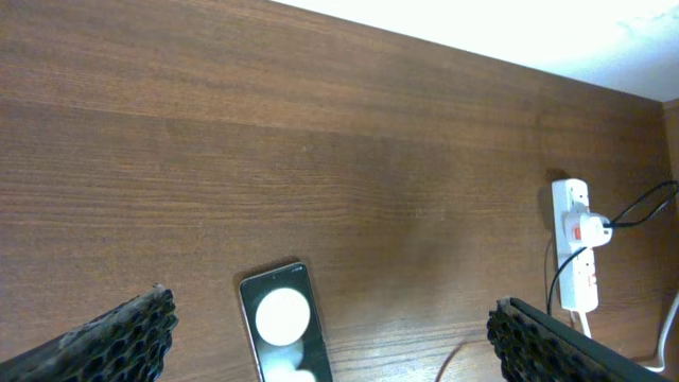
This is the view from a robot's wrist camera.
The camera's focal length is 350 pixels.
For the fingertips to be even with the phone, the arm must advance 196 mm.
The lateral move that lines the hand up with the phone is 63 mm to the left.
